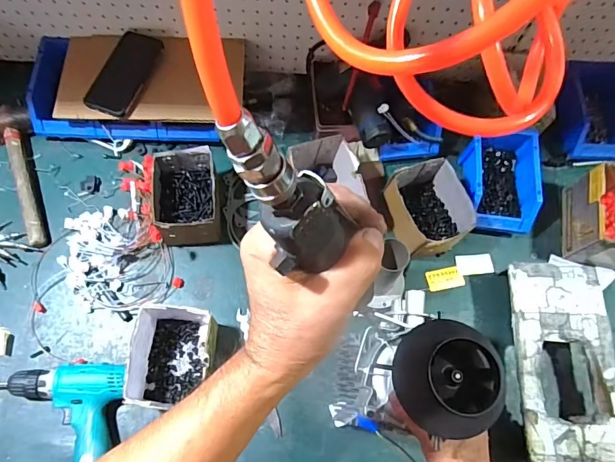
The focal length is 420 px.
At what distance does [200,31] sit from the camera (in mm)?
146

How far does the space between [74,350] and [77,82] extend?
0.466m

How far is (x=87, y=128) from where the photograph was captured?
783mm

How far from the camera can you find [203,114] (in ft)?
2.550

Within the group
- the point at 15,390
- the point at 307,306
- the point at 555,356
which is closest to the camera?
the point at 307,306

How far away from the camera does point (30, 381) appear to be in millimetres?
611

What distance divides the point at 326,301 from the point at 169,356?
51.4 cm

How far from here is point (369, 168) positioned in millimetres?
834

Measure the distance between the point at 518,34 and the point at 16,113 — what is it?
930 mm

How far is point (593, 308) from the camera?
27.61 inches

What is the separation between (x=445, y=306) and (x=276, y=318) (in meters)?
0.575

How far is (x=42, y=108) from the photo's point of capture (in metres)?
0.773

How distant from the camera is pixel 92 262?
71.0 centimetres

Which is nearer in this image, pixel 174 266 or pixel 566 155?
pixel 174 266

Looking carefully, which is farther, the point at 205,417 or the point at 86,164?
the point at 86,164

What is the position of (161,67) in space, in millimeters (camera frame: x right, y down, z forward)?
(-263, -292, 767)

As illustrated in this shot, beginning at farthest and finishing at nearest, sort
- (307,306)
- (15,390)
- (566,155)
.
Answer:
(566,155), (15,390), (307,306)

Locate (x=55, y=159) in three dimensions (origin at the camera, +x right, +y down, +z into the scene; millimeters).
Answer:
(-480, -135, 787)

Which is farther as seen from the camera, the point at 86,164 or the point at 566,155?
the point at 566,155

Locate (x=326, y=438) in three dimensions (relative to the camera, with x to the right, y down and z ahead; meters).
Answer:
(0.030, 0.329, 0.657)

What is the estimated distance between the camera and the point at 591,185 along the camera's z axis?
0.767 m

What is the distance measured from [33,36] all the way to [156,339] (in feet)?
2.079

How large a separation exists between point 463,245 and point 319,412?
1.306ft
